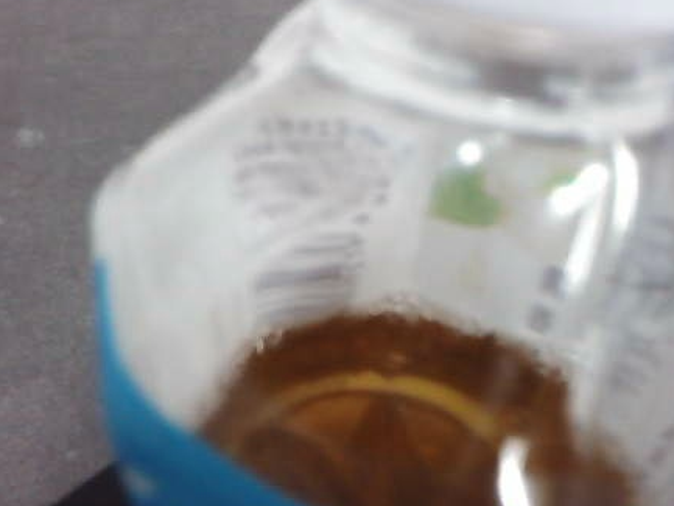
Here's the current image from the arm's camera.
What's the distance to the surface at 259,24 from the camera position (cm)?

52.1 centimeters.

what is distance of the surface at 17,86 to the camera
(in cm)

42.4 centimeters.

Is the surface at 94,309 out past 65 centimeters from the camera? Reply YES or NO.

NO.

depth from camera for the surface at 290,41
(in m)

0.560 meters.

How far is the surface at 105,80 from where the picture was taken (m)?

0.437 meters.

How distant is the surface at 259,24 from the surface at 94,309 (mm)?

302 millimeters.

